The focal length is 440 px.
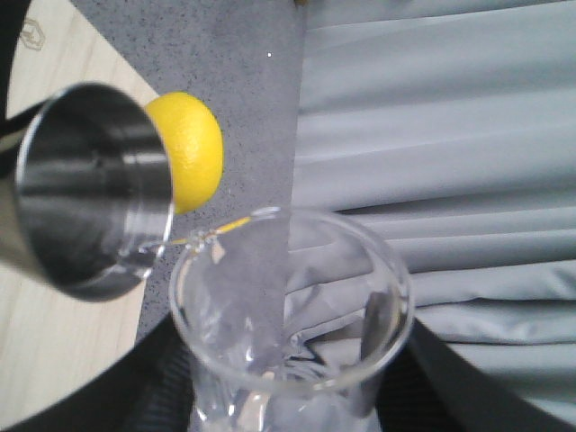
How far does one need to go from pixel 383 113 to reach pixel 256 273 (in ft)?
2.16

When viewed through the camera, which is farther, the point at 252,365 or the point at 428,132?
the point at 428,132

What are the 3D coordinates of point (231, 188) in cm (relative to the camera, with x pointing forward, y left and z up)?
(49.9, 6.7, 2.1)

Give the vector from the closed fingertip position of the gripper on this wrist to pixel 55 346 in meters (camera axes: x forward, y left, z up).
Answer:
(0.127, 0.130, -0.045)

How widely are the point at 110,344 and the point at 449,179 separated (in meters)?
0.49

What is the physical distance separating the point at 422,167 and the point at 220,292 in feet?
1.86

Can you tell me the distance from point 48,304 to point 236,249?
0.19 meters

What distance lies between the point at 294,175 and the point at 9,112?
50.0 centimetres

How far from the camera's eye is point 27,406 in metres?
0.23

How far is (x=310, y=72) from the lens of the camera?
78.0cm

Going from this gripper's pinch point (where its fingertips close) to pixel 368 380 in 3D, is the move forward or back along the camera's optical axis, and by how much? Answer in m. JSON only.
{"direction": "back", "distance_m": 0.030}

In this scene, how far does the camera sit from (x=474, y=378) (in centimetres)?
7.7

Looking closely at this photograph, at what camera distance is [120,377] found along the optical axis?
0.08 m

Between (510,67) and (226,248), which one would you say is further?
(510,67)

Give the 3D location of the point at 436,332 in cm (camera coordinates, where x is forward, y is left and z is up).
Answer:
(52.4, -17.2, -14.9)

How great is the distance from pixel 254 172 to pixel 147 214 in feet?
1.48

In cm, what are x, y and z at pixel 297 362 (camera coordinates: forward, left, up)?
(13.1, -0.2, -4.6)

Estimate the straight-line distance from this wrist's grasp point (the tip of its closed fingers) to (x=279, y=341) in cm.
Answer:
1.7

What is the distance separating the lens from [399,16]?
0.76 meters

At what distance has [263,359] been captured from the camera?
0.13 metres

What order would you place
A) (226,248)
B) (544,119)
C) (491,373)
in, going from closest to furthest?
(226,248)
(491,373)
(544,119)

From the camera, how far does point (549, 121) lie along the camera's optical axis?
61.8cm

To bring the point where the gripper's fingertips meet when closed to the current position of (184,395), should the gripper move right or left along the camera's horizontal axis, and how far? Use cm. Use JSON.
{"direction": "left", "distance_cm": 2.3}

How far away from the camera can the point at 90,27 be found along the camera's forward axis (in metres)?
0.29

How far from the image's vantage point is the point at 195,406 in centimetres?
9.9

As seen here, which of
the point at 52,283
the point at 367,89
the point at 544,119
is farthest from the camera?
the point at 367,89
